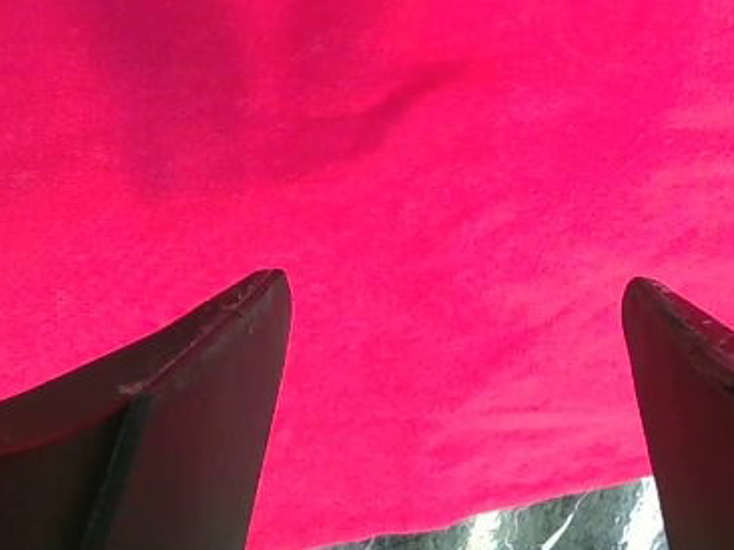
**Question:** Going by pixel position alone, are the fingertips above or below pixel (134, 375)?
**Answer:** above

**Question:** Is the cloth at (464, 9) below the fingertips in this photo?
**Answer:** no

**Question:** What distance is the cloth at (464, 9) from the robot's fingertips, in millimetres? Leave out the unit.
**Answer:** 65

